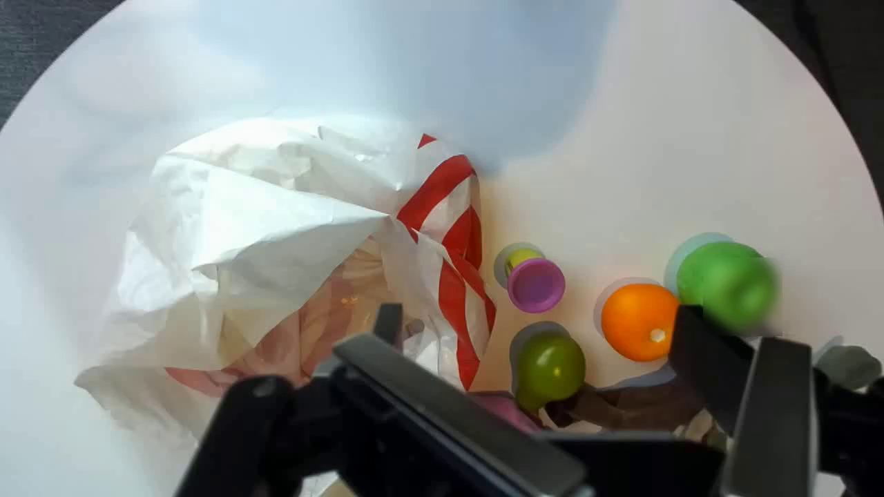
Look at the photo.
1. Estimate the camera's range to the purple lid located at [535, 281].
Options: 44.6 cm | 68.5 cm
44.6 cm
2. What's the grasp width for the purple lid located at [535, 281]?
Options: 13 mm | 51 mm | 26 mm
51 mm
